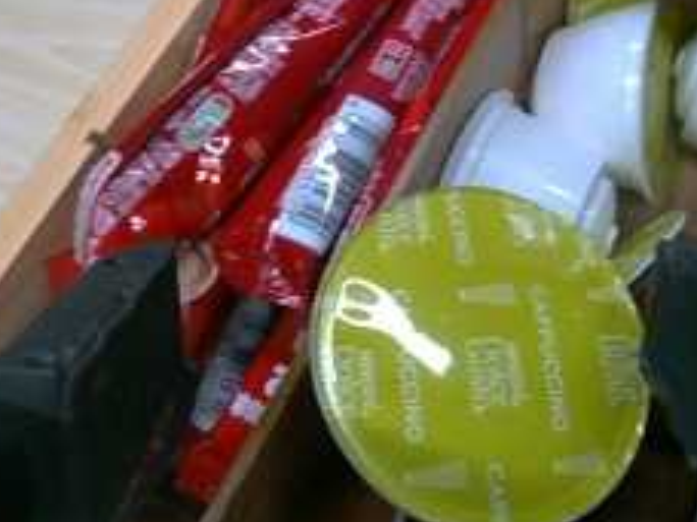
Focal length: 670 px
Operator: Order the green-lidded cappuccino capsule at 481,364 and the spot at 53,520 by distance to the camera: which is closest?
Robot: the spot at 53,520
Operator: Depth to the spot at 646,1, please.
Robot: 149 mm
Operator: whether the spot at 570,4 is farther from the viewer than the spot at 536,346
Return a boolean.
Robot: true
Operator: What's the distance from my viewpoint to the spot at 368,496?
Robot: 128 mm
